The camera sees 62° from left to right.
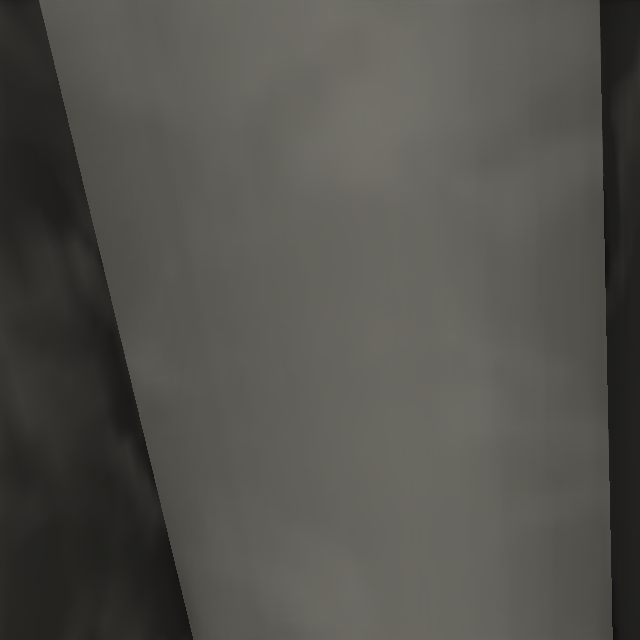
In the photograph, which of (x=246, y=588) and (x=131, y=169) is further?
(x=246, y=588)

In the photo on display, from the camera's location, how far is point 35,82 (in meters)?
0.100

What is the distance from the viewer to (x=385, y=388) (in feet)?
0.360

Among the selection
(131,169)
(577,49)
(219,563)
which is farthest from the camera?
(219,563)

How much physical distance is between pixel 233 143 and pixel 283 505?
0.080m

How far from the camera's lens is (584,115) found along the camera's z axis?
0.296ft

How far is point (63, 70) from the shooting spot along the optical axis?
0.346 ft

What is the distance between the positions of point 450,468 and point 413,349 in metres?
0.027

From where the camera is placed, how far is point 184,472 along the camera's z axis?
125 millimetres

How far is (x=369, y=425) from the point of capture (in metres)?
0.113

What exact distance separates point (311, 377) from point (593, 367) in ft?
0.181

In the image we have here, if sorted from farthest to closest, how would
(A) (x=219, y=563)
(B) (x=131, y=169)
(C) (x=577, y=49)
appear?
(A) (x=219, y=563)
(B) (x=131, y=169)
(C) (x=577, y=49)

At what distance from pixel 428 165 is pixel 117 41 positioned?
0.064m

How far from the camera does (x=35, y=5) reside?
102 mm

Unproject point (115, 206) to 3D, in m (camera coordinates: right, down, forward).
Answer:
(-0.043, -0.024, 0.111)

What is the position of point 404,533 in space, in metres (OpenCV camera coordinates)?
(0.019, 0.048, 0.118)

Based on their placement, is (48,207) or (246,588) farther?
(246,588)

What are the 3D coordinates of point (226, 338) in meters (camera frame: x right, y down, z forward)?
(-0.020, 0.004, 0.114)

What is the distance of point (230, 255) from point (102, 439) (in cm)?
4.6

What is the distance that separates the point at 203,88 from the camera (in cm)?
10.1

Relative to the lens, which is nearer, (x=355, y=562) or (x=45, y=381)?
(x=45, y=381)

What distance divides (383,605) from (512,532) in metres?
0.036

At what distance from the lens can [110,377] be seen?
11.4 cm
